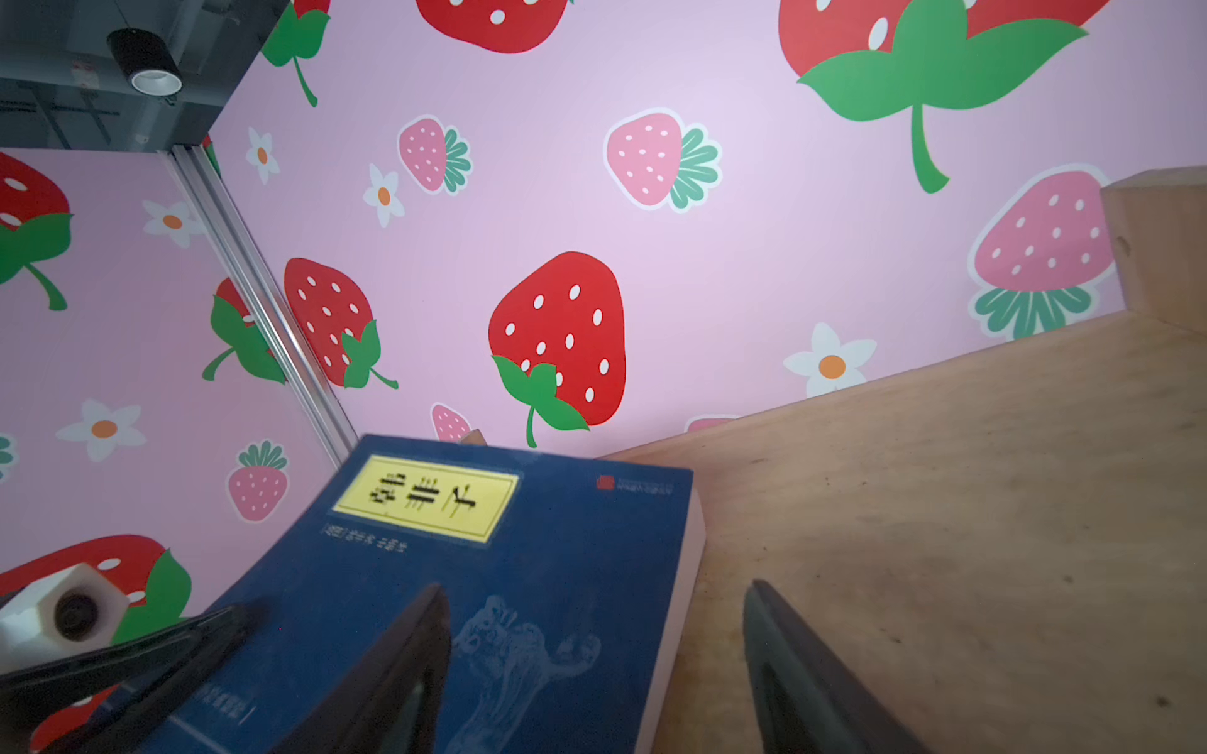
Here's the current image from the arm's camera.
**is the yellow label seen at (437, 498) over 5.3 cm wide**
No.

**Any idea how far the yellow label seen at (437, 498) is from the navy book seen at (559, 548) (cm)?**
6.6

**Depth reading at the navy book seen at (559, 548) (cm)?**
16.2

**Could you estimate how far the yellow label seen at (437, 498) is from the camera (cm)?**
19.2

